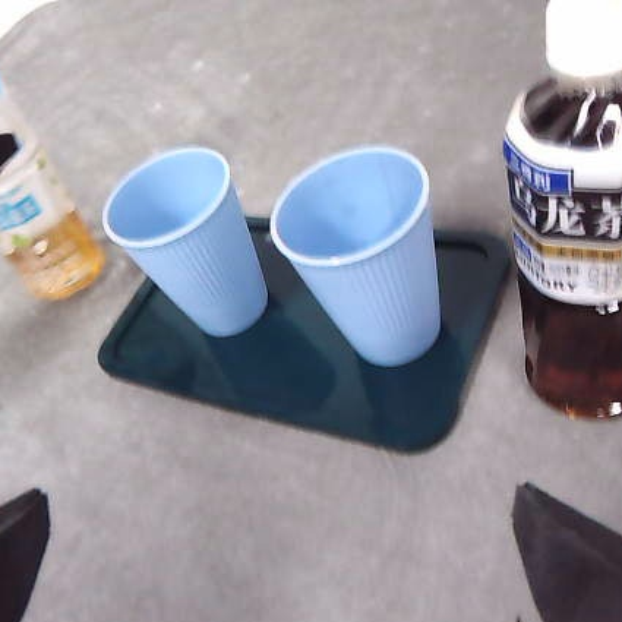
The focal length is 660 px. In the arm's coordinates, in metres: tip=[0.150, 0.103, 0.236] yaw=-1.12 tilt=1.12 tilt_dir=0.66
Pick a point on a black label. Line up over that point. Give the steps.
Black label: pixel (597, 218)
Going straight down, the gripper lands: below the image
Gap right in the image ≈ 0.088 m
Gap up in the image ≈ 0.127 m
Image right, in the arm's axes = (cos(yaw), sin(yaw)) = (cos(-1.12), sin(-1.12)) = (0.436, -0.900)
Image up, in the arm's axes = (-sin(yaw), cos(yaw)) = (0.900, 0.436)
Move = gap right × image right + gap up × image up = 0.088 × (0.436, -0.900) + 0.127 × (0.900, 0.436) = (0.153, -0.024) m
New position = tip + move = (0.150, 0.103) + (0.153, -0.024) = (0.303, 0.079) m
Length of the move = √(0.153² + (-0.024)²) = 0.155 m
Lined up to begin with (within 0.02 m)? 0.155 ≥ 0.02, so no
